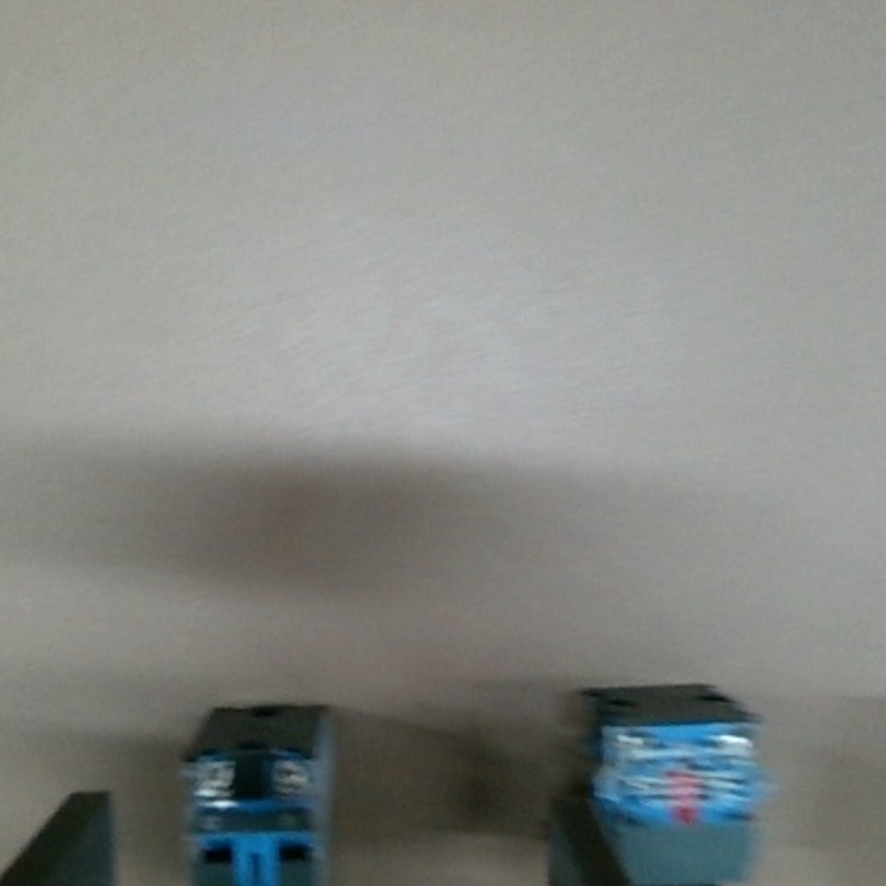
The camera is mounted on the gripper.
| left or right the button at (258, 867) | left |
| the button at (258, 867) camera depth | 184 millimetres |
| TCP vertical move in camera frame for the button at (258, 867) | down |
